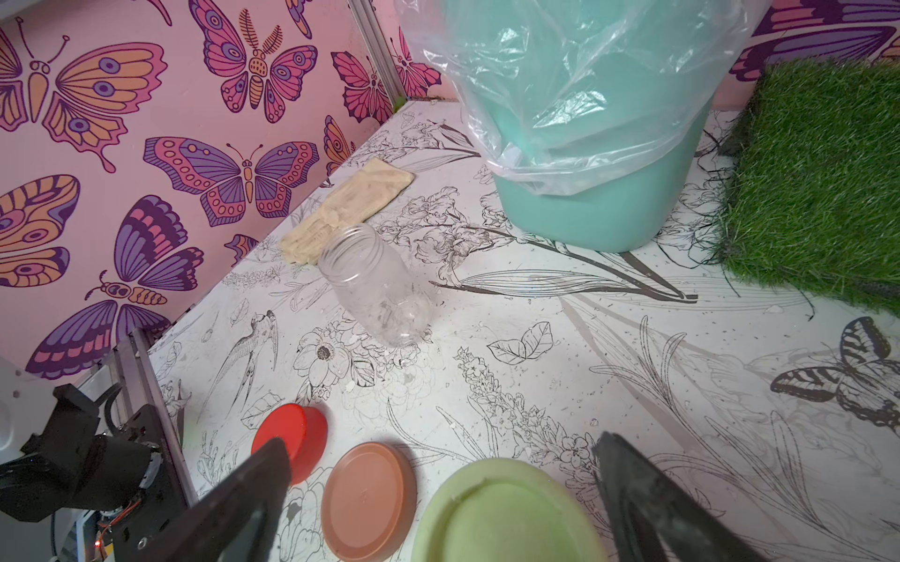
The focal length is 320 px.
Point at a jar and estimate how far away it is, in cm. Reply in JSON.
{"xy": [379, 293], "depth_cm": 29.8}
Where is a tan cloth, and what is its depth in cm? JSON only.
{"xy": [376, 184], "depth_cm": 57.8}
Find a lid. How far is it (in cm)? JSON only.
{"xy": [370, 488], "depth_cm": 27.1}
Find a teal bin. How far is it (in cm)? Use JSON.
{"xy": [611, 217], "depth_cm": 29.6}
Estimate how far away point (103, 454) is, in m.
0.330
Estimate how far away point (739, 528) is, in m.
0.199
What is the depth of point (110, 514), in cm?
34.8
